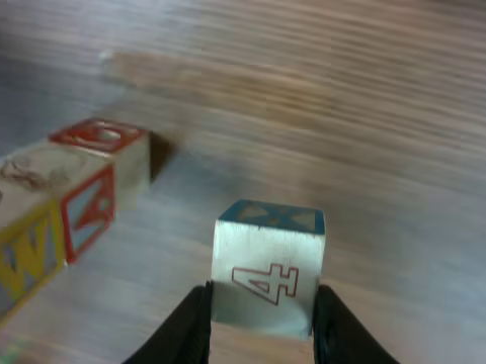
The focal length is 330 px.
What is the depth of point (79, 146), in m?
0.13
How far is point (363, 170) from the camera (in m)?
0.14
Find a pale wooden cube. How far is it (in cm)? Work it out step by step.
Pixel: (116, 141)
Endpoints: (83, 120), (149, 184)
Size in pixels = √((149 − 83)² + (184 − 120)²) = 92 px
Physical size ≈ 4.1 cm
Distance from the camera = focal length × physical size / size in pixels = 330 × 4.1 / 92 = 14.7 cm
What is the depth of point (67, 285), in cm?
21.5
